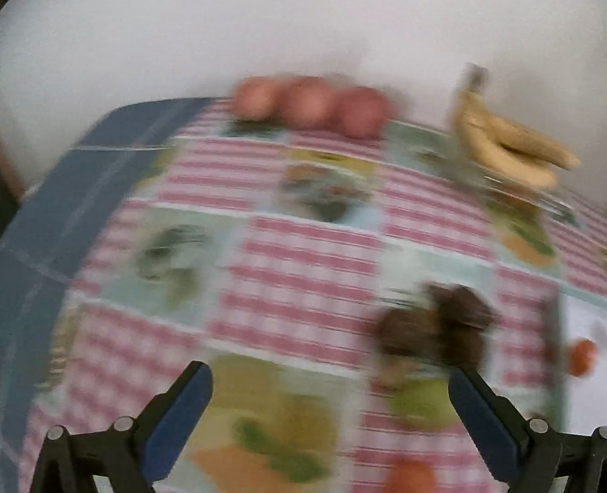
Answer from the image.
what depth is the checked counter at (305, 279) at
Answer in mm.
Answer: approximately 231 mm
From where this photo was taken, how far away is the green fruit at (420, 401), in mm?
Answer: approximately 145 mm
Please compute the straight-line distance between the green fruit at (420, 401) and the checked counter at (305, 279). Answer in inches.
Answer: approximately 5.1 in
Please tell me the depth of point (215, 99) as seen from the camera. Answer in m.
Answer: approximately 0.438 m
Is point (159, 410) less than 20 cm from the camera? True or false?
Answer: true
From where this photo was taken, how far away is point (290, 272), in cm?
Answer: approximately 23.4 cm
